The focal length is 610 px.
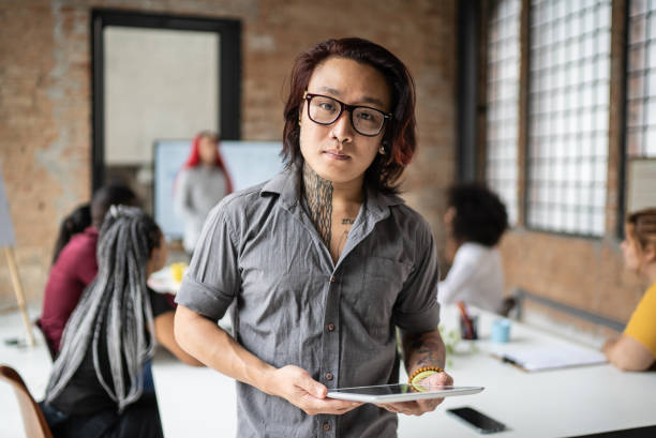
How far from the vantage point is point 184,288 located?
126cm

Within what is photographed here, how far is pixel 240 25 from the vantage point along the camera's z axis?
6539 millimetres

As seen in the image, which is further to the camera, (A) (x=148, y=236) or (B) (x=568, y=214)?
(B) (x=568, y=214)

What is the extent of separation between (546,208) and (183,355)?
4.71 m

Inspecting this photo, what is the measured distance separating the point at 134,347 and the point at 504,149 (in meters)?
5.41

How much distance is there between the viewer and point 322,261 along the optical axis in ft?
4.11

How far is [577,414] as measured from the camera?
1.94m

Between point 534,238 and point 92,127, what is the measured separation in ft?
15.3

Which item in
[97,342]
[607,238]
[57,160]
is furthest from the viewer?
[57,160]

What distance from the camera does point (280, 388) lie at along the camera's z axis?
1.18 meters

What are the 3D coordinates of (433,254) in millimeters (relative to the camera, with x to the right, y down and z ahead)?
(244, 82, 1408)

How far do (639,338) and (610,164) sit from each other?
3184mm

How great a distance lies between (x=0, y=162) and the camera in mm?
5738

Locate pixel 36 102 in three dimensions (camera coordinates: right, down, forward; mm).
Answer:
(-2880, -1156, 6027)

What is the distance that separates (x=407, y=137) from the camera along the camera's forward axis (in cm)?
137

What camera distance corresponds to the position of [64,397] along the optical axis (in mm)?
2195

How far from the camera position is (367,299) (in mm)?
1273

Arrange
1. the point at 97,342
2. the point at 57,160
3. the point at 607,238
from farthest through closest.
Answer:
the point at 57,160 → the point at 607,238 → the point at 97,342

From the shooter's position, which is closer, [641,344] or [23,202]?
[641,344]

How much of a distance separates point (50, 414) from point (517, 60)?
5727 millimetres

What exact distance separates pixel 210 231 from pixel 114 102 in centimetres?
579

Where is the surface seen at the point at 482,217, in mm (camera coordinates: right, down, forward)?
(929, -6, 3652)
